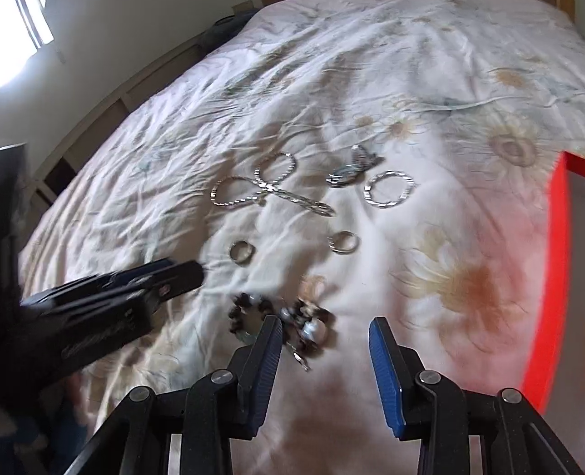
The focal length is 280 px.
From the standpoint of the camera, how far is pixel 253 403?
0.070 meters

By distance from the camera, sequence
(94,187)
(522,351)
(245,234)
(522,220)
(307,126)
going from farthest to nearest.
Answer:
(94,187) → (307,126) → (245,234) → (522,220) → (522,351)

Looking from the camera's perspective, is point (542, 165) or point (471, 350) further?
point (542, 165)

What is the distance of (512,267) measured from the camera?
0.455 ft

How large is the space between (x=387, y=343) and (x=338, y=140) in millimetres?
225

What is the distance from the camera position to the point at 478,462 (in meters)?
0.084

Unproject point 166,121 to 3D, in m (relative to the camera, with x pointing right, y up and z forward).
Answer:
(-0.279, 0.252, 0.527)

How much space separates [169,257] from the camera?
24.0cm

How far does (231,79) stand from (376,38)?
1.009 ft

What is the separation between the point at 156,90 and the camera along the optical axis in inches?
54.18

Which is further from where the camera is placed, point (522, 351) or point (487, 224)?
point (487, 224)

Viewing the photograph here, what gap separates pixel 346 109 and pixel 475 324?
268 millimetres

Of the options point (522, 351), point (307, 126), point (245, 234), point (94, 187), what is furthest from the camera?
point (94, 187)

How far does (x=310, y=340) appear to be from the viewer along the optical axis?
0.528 ft

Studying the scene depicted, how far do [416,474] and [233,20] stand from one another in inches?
81.66

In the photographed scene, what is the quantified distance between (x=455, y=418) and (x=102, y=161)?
745mm

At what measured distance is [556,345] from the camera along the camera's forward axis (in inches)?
2.90

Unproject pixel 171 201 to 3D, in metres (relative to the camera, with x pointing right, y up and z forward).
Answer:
(-0.127, 0.038, 0.270)

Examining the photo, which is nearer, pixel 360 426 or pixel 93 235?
pixel 360 426

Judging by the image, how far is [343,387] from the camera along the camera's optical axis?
0.139m

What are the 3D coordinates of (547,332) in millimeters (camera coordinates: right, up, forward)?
(122, -45, 88)

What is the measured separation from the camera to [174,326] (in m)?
0.209

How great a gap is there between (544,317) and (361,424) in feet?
0.384
